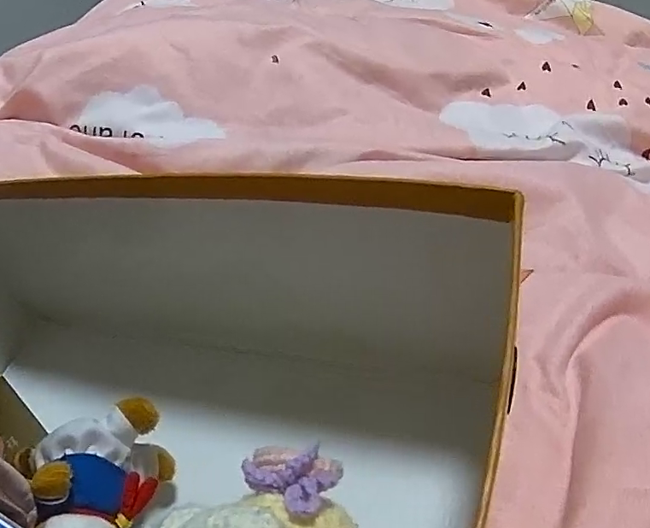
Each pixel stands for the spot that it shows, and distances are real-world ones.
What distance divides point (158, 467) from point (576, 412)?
0.20m

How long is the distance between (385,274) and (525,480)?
11.0 cm

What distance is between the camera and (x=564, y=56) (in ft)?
2.27

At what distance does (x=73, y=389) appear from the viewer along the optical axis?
34.0 cm

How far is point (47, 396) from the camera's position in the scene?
1.108 feet

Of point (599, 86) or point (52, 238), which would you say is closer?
point (52, 238)

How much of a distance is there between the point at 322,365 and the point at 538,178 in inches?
9.58

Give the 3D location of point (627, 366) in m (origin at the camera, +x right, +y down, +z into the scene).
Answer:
(0.160, 0.044, 0.305)

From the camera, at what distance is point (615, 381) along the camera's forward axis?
29.5cm

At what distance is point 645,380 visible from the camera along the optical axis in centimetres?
28.4

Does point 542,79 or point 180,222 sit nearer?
point 180,222

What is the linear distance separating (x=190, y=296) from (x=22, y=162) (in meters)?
0.25

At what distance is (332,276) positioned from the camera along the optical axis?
0.28 metres

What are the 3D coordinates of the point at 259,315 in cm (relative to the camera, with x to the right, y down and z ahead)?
(-3.3, 2.6, 32.0)

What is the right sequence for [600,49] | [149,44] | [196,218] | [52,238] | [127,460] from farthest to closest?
[600,49] > [149,44] > [52,238] > [196,218] > [127,460]

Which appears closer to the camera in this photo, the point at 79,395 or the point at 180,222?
the point at 180,222

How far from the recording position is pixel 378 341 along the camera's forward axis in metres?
0.31

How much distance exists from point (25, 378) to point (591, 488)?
0.32m

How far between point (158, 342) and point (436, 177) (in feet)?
0.73

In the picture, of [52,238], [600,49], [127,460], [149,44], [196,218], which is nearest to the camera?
[127,460]

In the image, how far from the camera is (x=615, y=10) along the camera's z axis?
987 mm

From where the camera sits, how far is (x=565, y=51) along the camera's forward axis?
28.52 inches

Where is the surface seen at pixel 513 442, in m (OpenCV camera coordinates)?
(0.091, 0.078, 0.284)
